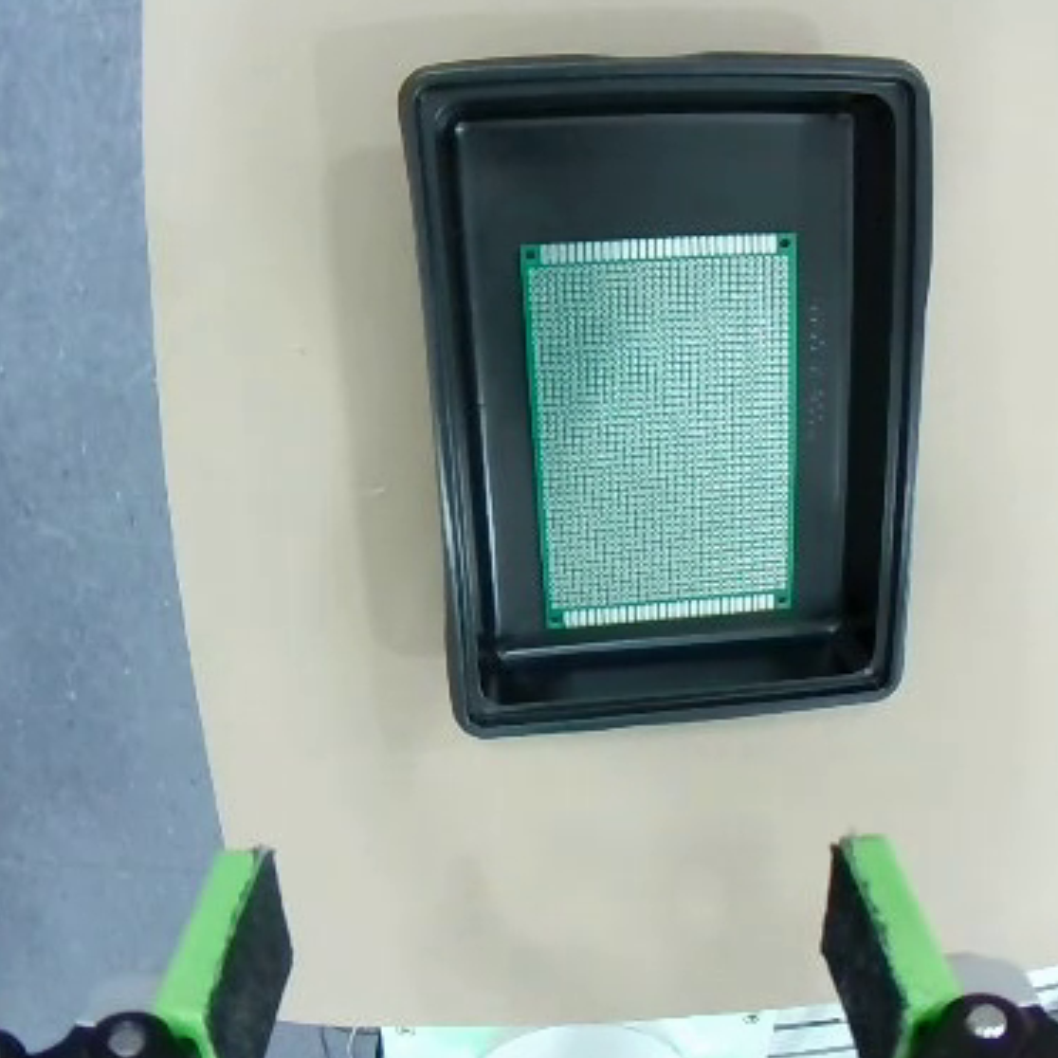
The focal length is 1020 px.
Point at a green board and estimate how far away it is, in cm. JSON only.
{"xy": [664, 433], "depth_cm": 30.1}
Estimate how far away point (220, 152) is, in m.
0.264
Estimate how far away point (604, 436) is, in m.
0.300
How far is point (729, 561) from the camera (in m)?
0.317
